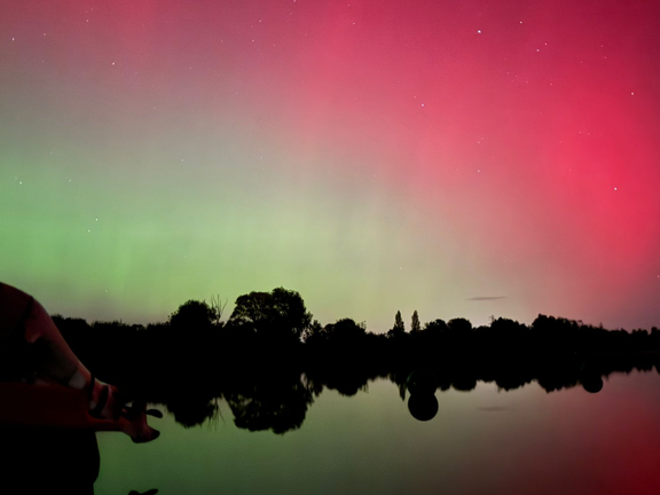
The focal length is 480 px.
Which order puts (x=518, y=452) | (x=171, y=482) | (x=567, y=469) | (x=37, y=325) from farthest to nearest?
(x=518, y=452) > (x=567, y=469) > (x=171, y=482) > (x=37, y=325)

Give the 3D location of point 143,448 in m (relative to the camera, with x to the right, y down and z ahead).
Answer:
(-2.54, 2.74, 6.57)

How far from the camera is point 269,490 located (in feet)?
15.4

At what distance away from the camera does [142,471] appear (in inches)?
206

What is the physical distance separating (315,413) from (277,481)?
19.9 feet

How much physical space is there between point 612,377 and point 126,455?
96.9ft

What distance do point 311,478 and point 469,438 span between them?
3.64m

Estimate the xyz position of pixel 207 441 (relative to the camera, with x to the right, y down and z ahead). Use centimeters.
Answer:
(-176, 280, 697)

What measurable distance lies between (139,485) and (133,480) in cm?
25

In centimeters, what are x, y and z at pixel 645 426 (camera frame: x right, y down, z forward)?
(600, 340, 919)

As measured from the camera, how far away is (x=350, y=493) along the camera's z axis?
474 centimetres

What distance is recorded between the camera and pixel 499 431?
8.54m

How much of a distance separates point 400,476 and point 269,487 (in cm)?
150

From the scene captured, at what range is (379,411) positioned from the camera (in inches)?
452

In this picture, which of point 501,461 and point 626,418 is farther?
point 626,418

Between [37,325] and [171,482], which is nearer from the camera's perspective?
[37,325]

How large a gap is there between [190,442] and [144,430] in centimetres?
409

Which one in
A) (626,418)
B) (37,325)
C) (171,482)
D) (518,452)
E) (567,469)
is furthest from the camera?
(626,418)

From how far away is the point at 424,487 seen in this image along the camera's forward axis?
4.94 metres

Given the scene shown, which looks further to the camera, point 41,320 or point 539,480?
point 539,480

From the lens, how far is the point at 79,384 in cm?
256

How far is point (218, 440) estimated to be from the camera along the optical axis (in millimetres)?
7063

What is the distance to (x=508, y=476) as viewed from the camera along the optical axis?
5424 mm
